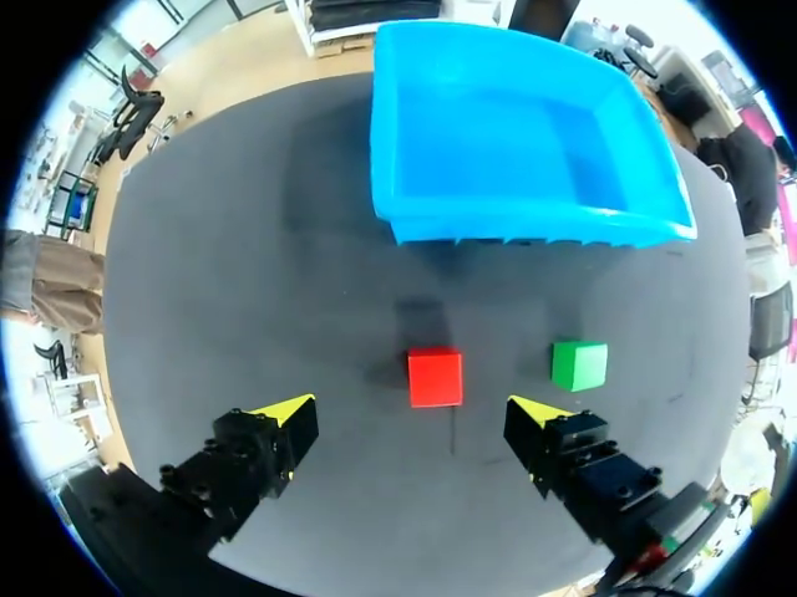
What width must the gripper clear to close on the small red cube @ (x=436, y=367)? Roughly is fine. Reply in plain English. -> Just about 28 millimetres.
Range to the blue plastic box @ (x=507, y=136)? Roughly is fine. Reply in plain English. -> About 165 millimetres from the camera.
